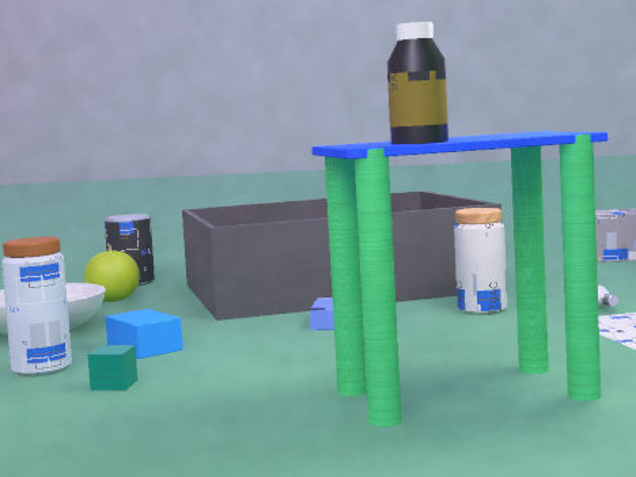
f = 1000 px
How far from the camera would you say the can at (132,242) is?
~157.9 centimeters
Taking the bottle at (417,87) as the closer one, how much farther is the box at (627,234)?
~76.4 centimeters
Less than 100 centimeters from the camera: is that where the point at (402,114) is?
yes
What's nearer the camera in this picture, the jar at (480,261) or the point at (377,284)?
the point at (377,284)
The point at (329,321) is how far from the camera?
~119.6 centimeters
